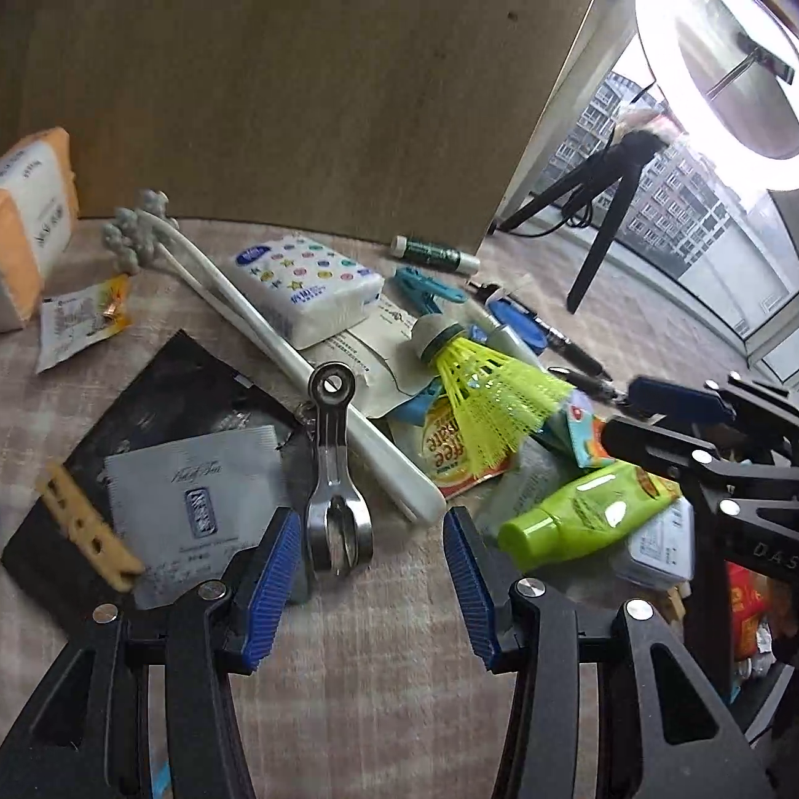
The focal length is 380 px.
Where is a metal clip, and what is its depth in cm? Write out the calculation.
Pixel: (333, 473)
Opposite edges: (327, 363), (341, 574)
Apparent size = √((341 - 327)² + (574 - 363)²) = 211 px
Actual size ≈ 8.2 cm
Depth = focal length × actual size / apparent size = 380 × 8.2 / 211 = 14.8 cm
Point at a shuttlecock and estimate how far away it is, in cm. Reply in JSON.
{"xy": [477, 393], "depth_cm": 16.4}
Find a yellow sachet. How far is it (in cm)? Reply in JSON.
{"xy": [451, 452], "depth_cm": 19.0}
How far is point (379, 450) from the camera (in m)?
0.16
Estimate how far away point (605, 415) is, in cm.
25.8
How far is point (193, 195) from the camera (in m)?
0.21
